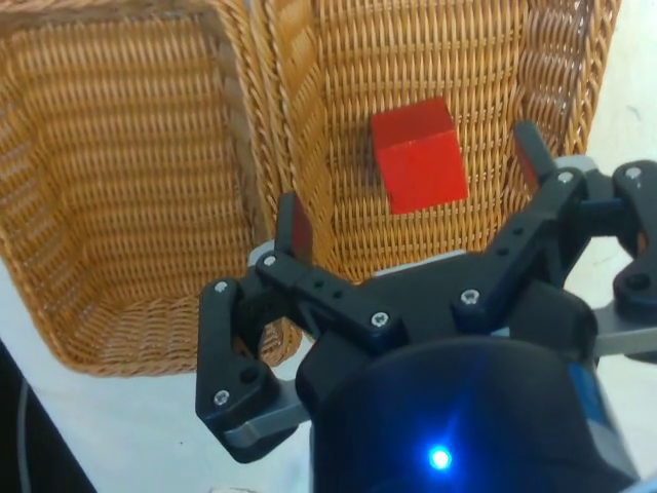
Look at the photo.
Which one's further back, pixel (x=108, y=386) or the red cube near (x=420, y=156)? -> pixel (x=108, y=386)
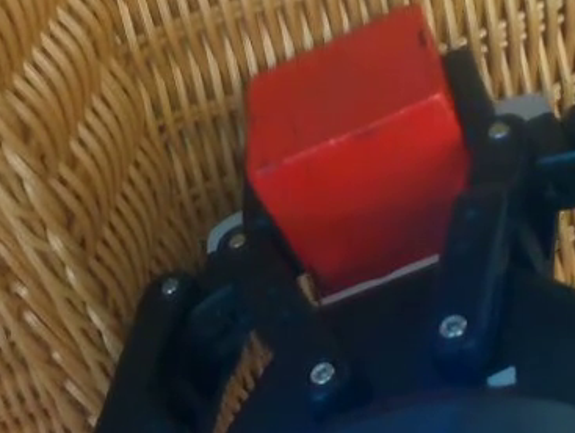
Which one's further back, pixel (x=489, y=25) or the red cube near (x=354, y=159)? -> pixel (x=489, y=25)
